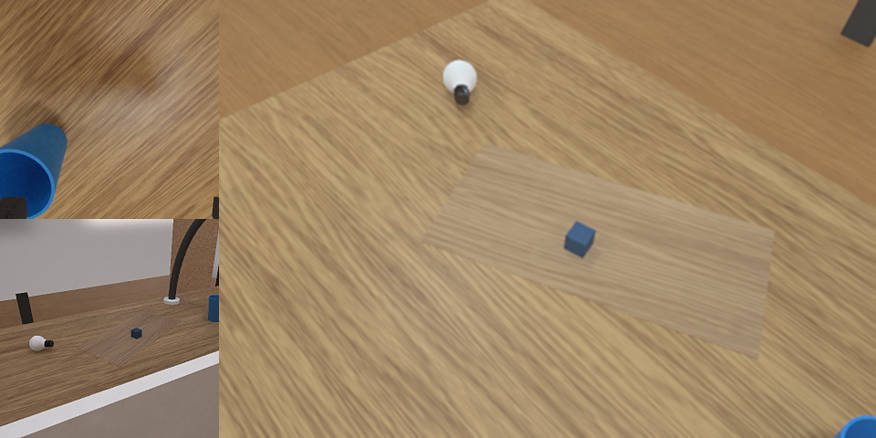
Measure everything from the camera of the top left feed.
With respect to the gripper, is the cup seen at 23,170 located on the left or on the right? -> left
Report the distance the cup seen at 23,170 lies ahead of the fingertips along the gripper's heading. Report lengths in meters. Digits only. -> 0.141
